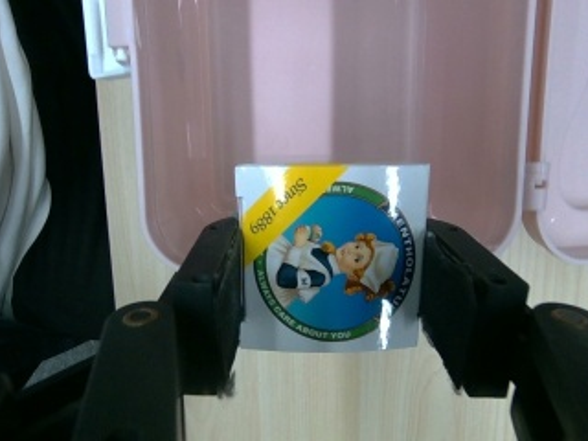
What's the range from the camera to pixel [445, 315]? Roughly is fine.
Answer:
Estimated at 0.08 m.
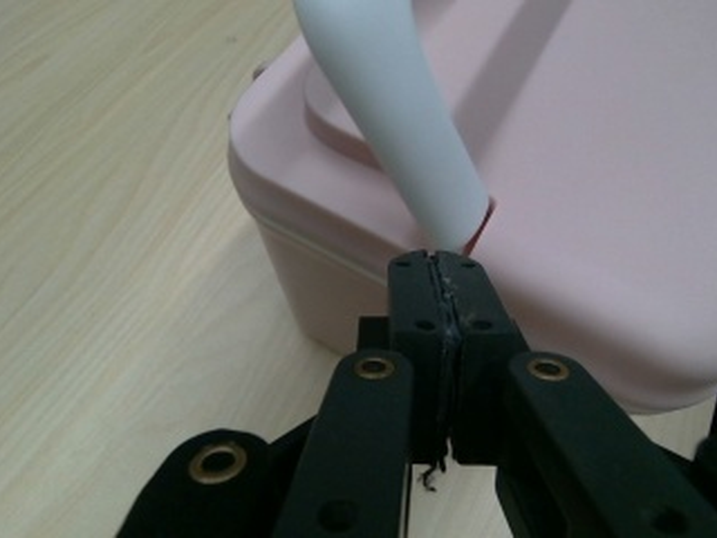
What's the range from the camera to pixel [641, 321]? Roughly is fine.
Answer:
Estimated at 0.12 m.
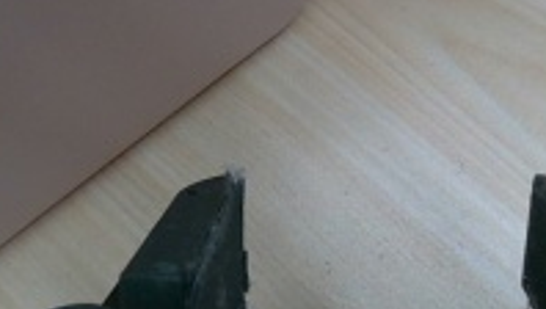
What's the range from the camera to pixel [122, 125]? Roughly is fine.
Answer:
Estimated at 0.15 m.
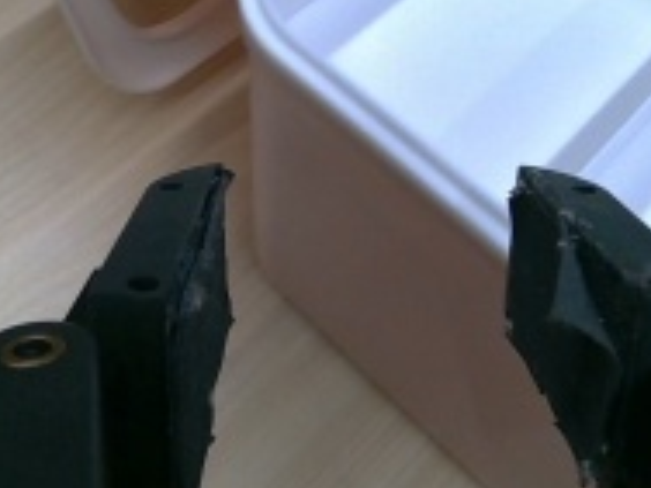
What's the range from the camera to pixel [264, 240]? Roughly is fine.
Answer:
Estimated at 0.23 m.
